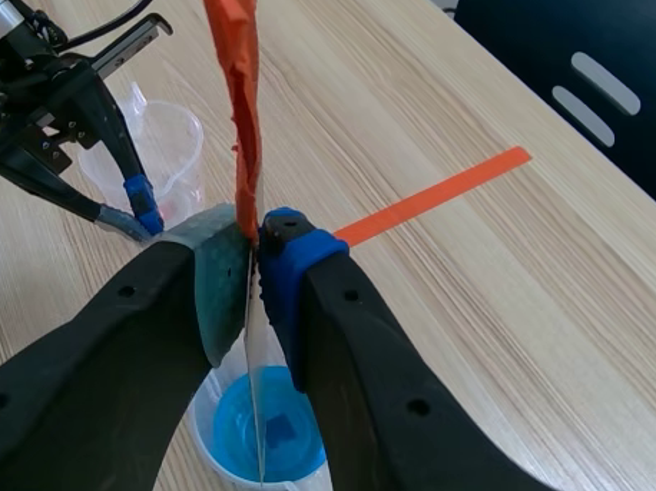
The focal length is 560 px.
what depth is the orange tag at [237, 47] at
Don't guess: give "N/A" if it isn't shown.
Approx. 8.4 cm
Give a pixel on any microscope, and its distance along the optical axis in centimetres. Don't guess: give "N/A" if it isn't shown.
N/A
